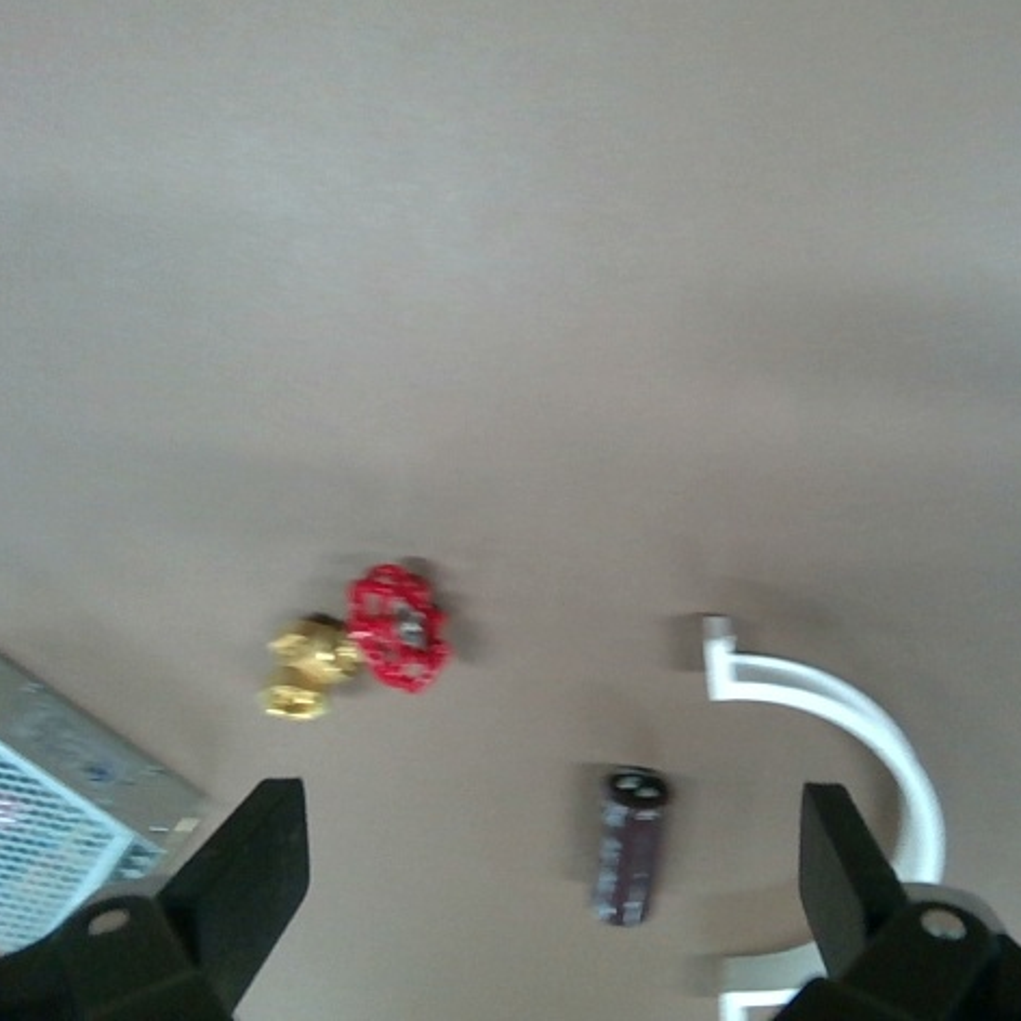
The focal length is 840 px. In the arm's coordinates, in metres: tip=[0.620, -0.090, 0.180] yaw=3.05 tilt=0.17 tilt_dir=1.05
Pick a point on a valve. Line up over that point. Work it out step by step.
Valve: at (401, 626)
Going straight down, the gripper lands at: (613, 552)
Error right in the image ≈ -0.081 m
Error up in the image ≈ -0.019 m
Image right, in the arm's axes = (cos(yaw), sin(yaw)) = (cos(3.05), sin(3.05)) = (-0.996, 0.091)
Image up, in the arm's axes = (-sin(yaw), cos(yaw)) = (-0.091, -0.996)
Move = error right × image right + error up × image up = -0.081 × (-0.996, 0.091) + (-0.019) × (-0.091, -0.996) = (0.082, 0.012) m
Goal = tip + move = (0.620, -0.090) + (0.082, 0.012) = (0.702, -0.078) m
Distance to move = √(0.082² + 0.012²) = 0.083 m
Lined up before the move (within 0.02 m)? 0.083 ≥ 0.02, so no
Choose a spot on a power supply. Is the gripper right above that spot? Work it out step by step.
Power supply: at (14, 794)
Going straight down, the gripper lands at: (613, 552)
Error right in the image ≈ -0.259 m
Error up in the image ≈ -0.101 m
Image right, in the arm's axes = (cos(yaw), sin(yaw)) = (cos(3.05), sin(3.05)) = (-0.996, 0.091)
Image up, in the arm's axes = (-sin(yaw), cos(yaw)) = (-0.091, -0.996)
Move = error right × image right + error up × image up = -0.259 × (-0.996, 0.091) + (-0.101) × (-0.091, -0.996) = (0.267, 0.077) m
Goal = tip + move = (0.620, -0.090) + (0.267, 0.077) = (0.887, -0.013) m
Distance to move = √(0.267² + 0.077²) = 0.278 m
Lined up (within 0.02 m)? 0.278 ≥ 0.02, so no
